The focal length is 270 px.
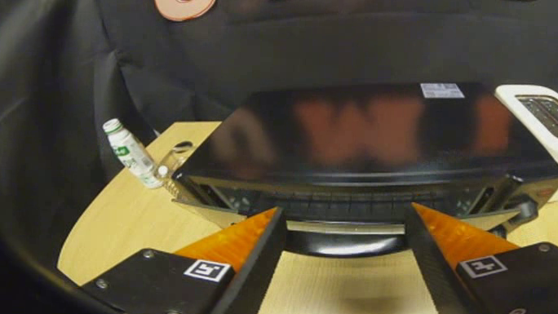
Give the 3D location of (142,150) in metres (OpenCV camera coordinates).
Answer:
(-0.357, -0.006, 0.631)

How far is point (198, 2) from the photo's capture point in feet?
1.99

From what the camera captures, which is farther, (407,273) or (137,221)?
(137,221)

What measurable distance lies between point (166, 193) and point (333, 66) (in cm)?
55.5

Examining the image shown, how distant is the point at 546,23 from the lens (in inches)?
11.79

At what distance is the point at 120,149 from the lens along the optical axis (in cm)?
56.5

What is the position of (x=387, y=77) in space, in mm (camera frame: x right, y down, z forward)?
(260, -222, 581)

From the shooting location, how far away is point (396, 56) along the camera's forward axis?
53.0cm

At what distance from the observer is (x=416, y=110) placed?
29.8cm

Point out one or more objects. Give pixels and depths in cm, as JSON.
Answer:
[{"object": "green label", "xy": [130, 152], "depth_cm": 58.7}, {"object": "wooden table", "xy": [338, 299], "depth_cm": 30.7}, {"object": "black toaster oven", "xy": [371, 131], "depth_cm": 28.5}]

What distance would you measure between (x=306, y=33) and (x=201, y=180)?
0.49 meters

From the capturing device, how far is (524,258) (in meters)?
0.06

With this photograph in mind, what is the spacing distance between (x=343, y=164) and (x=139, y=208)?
56.6 cm

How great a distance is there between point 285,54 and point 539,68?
0.68 meters

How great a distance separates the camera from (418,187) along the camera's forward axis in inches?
8.08

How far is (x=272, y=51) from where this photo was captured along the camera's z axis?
0.65 meters

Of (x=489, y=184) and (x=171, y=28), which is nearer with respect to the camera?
(x=489, y=184)
